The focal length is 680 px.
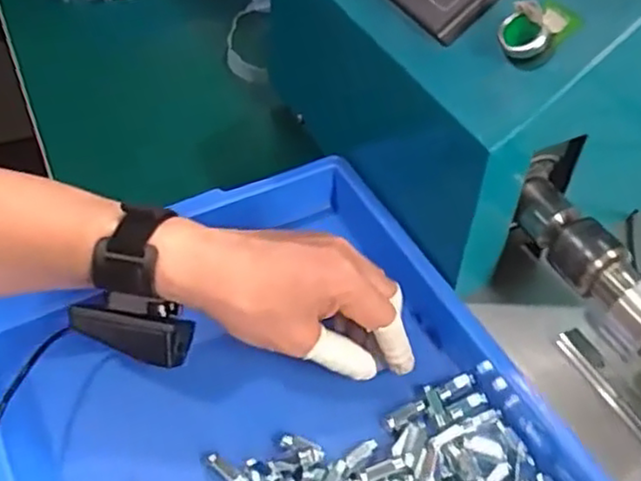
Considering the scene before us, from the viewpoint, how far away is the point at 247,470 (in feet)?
1.356

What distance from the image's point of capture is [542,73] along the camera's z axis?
1.243 feet

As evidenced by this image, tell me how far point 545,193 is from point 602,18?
0.119 m

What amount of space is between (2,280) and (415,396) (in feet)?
0.863

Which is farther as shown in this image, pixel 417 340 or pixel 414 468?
pixel 417 340

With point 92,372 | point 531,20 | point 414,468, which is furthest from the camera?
point 92,372

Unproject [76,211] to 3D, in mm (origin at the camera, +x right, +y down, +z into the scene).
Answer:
(-142, -18, 410)

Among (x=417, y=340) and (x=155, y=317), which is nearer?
(x=155, y=317)

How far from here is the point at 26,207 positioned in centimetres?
40.7

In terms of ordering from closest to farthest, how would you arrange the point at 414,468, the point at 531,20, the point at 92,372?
the point at 531,20
the point at 414,468
the point at 92,372

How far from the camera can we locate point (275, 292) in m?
0.398

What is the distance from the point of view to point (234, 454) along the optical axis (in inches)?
16.68

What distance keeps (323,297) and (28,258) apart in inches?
6.84

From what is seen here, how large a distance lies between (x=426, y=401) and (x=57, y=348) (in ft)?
0.786

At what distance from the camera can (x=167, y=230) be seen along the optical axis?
40.6 centimetres

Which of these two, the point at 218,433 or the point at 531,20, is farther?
the point at 218,433

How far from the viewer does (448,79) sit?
409mm

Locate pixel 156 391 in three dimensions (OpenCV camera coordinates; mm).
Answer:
(-104, 96, 456)

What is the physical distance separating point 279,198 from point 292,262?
145 mm

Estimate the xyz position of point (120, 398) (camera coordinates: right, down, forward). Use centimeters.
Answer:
(-12.4, 9.8, 44.9)

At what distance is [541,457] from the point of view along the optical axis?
0.415m

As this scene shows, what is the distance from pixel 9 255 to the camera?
0.412m

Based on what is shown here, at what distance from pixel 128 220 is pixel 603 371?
0.999 feet
